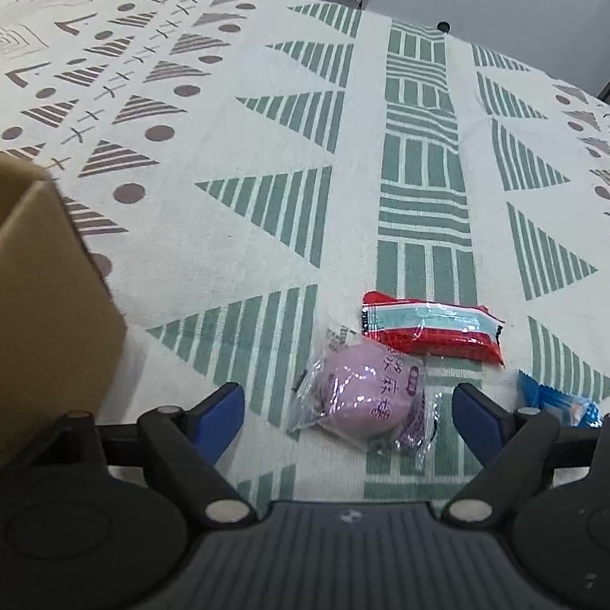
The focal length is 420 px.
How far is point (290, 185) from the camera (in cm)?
22.1
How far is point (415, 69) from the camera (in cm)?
31.2
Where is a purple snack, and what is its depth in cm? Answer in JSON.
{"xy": [368, 401], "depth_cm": 15.4}
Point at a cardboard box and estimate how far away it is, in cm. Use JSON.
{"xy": [19, 309], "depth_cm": 7.3}
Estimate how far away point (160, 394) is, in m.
0.151
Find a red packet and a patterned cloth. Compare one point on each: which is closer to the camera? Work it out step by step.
Red packet: pixel (432, 328), depth ≈ 18.7 cm
Patterned cloth: pixel (253, 153), depth ≈ 22.6 cm
Compare the depths: 18.7 < 22.6
Answer: red packet
